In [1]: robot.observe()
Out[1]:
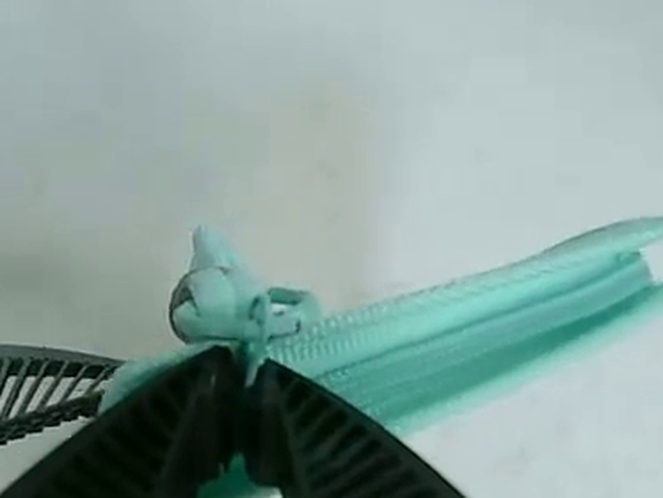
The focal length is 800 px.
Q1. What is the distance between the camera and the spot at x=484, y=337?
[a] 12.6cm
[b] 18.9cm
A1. b

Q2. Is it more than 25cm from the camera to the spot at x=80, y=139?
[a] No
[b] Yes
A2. b

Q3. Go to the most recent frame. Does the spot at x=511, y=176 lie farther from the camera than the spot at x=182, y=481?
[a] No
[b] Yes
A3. b

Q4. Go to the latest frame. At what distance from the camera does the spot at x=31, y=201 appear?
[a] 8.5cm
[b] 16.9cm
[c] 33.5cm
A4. c

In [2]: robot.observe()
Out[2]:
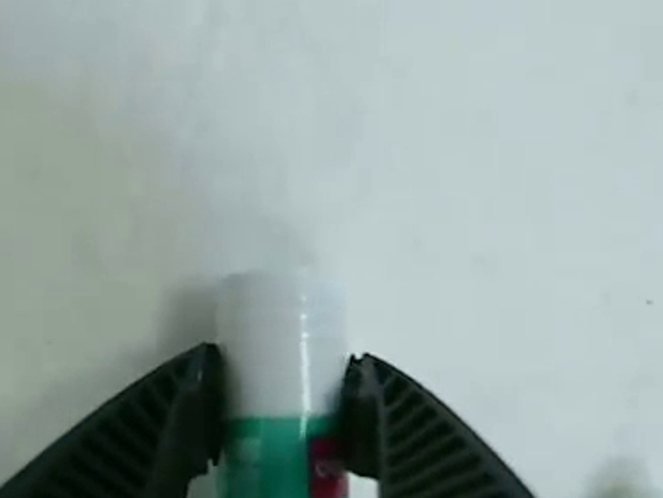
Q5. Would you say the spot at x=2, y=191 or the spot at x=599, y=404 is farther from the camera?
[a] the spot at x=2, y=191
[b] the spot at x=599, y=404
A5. b

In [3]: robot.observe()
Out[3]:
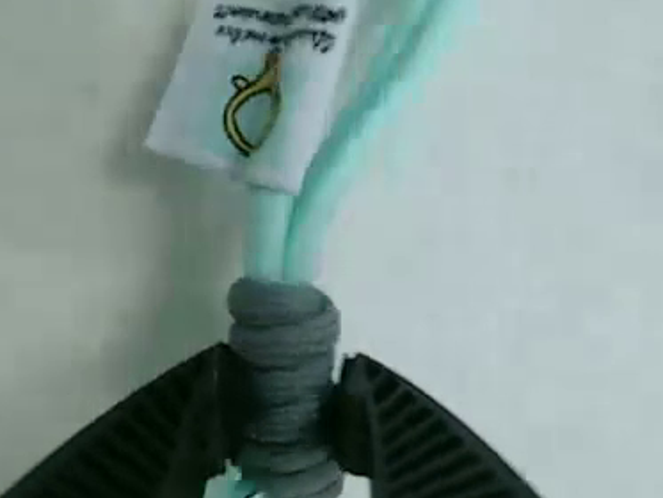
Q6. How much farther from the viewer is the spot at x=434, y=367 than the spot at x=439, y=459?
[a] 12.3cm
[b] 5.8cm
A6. b

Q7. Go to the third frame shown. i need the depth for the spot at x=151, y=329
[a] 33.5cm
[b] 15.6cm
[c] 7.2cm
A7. b

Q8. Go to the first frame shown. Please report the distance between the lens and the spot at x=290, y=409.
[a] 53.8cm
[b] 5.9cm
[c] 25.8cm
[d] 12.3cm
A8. d

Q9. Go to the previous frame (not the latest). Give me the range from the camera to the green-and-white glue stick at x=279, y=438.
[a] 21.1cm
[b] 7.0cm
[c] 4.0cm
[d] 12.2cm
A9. d

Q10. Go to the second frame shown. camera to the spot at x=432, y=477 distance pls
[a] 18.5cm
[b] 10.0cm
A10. b

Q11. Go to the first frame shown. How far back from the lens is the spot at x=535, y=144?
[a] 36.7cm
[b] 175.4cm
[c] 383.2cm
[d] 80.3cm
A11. a

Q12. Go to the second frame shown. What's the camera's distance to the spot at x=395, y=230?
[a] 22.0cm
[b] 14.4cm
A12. b

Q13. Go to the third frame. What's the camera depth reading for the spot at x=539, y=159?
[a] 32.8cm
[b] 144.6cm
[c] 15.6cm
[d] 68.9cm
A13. c

